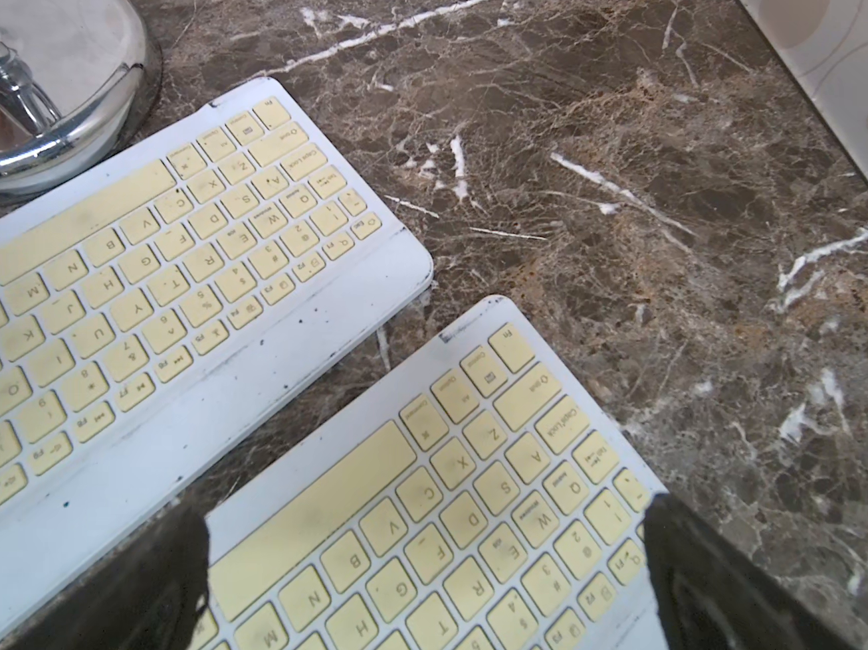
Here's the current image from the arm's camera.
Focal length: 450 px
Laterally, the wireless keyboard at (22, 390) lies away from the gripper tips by 0.16 metres left.
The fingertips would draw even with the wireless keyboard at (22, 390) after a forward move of 0.07 metres.
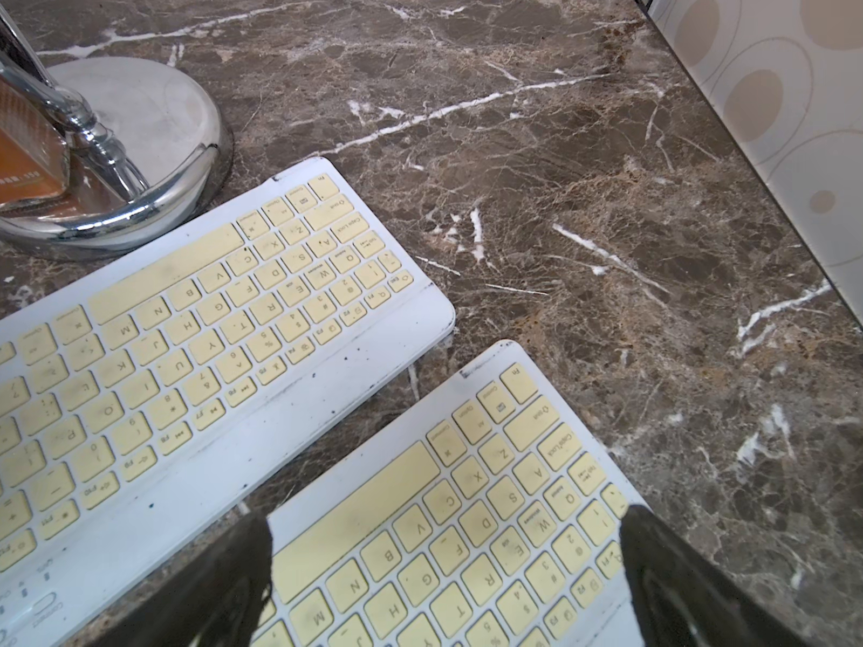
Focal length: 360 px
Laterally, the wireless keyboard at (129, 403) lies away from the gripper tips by 0.16 metres left.
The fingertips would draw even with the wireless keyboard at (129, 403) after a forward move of 0.08 metres.
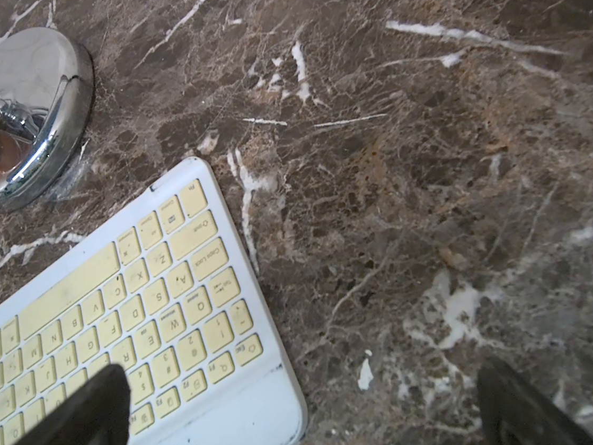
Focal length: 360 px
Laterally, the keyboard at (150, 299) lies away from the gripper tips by 0.09 metres left.
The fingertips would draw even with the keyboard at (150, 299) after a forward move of 0.08 metres.
